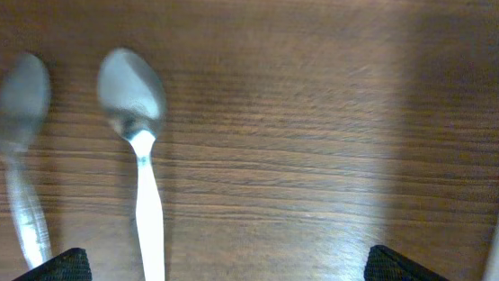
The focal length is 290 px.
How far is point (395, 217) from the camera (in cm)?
15.2
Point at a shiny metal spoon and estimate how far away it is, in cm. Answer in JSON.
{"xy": [18, 112], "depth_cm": 12.3}
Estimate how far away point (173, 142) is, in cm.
14.0
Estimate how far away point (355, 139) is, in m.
0.141
